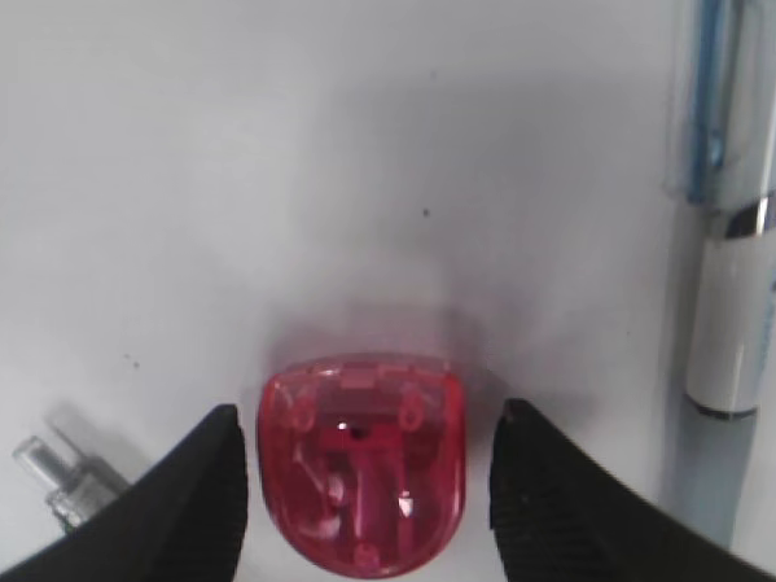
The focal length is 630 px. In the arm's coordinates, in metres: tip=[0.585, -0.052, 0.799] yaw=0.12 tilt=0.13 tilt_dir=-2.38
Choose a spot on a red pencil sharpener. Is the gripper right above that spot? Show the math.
Red pencil sharpener: pixel (363, 477)
Where the gripper would land: (364, 420)
Gap right in the picture: about 0.001 m
Gap up in the picture: about -0.002 m
Picture right, in the arm's axes = (cos(yaw), sin(yaw)) = (cos(0.12), sin(0.12)) = (0.993, 0.120)
Picture up, in the arm's axes = (-sin(yaw), cos(yaw)) = (-0.120, 0.993)
Move = gap right * picture right + gap up * picture up = 0.001 * (0.993, 0.120) + (-0.002) * (-0.120, 0.993) = (0.001, -0.002) m
Goal = tip + move = (0.585, -0.052) + (0.001, -0.002) = (0.586, -0.054) m
Distance to move = sqrt(0.001^2 + (-0.002)^2) = 0.002 m
Lined up (within 0.02 m)? 0.002 < 0.02, so yes
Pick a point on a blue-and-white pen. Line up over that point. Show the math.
Blue-and-white pen: pixel (724, 258)
Where the gripper would land: (364, 420)
Gap right in the picture: about 0.056 m
Gap up in the picture: about 0.037 m
Picture right, in the arm's axes = (cos(yaw), sin(yaw)) = (cos(0.12), sin(0.12)) = (0.993, 0.120)
Picture up, in the arm's axes = (-sin(yaw), cos(yaw)) = (-0.120, 0.993)
Move = gap right * picture right + gap up * picture up = 0.056 * (0.993, 0.120) + 0.037 * (-0.120, 0.993) = (0.051, 0.043) m
Goal = tip + move = (0.585, -0.052) + (0.051, 0.043) = (0.636, -0.009) m
Distance to move = sqrt(0.051^2 + 0.043^2) = 0.067 m
Lined up to begin with (within 0.02 m)? 0.067 >= 0.02, so no
